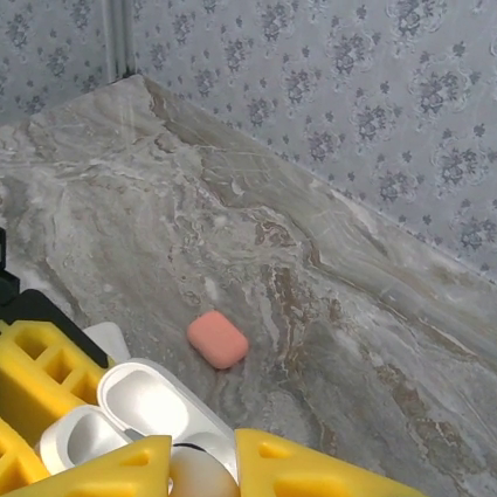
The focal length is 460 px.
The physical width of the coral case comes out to 4 cm.
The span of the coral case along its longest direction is 6 cm.
